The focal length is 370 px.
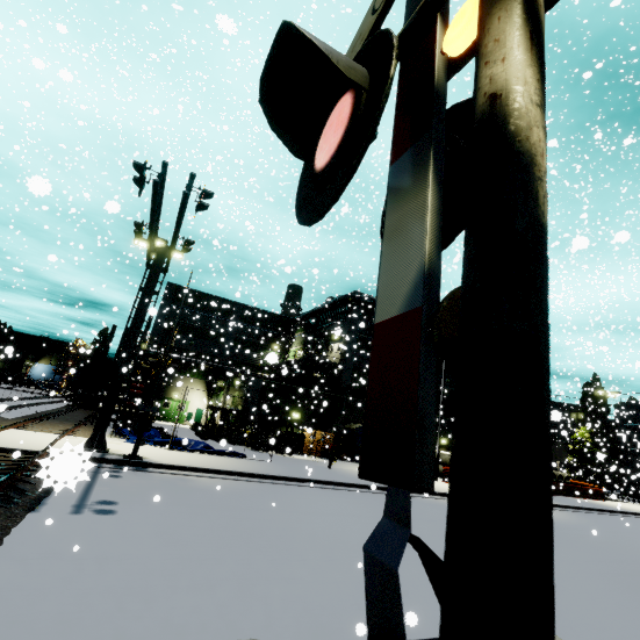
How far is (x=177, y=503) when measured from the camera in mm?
10472

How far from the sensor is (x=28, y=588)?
5.22 meters

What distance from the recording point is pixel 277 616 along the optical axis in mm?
5449

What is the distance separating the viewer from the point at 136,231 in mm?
14462

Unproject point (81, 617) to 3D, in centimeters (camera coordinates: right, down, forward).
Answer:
(-281, 351, 475)

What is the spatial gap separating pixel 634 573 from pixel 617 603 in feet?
13.6

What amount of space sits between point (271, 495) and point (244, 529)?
14.6ft

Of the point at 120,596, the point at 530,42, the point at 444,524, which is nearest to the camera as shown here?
the point at 530,42

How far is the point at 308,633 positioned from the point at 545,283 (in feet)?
20.0

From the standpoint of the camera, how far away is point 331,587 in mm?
6679

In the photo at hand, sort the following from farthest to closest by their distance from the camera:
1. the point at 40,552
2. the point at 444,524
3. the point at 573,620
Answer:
the point at 444,524 > the point at 573,620 > the point at 40,552

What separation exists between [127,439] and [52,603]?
17.7 metres

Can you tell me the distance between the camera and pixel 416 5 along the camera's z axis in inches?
64.0

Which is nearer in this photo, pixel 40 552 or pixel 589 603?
pixel 40 552

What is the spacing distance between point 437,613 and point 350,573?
1774 mm

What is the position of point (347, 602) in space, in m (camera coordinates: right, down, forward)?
(0.47, 4.52, 6.19)

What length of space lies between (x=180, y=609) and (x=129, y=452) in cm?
1241

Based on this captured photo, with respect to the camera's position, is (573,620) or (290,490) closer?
(573,620)

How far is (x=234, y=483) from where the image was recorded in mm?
14479

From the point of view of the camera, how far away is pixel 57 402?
41.2 m

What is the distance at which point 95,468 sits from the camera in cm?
1319

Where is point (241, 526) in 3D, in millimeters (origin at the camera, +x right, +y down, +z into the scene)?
(-1868, 4945, 9312)

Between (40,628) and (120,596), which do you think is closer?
(40,628)
